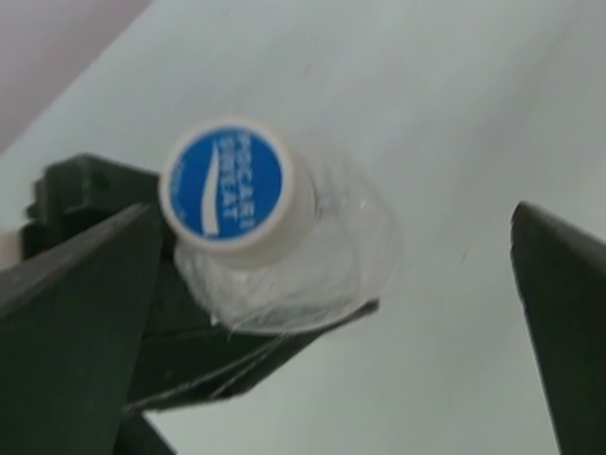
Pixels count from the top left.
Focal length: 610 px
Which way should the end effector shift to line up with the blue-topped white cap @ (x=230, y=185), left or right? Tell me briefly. To line up with the blue-topped white cap @ (x=230, y=185), the gripper must shift left.
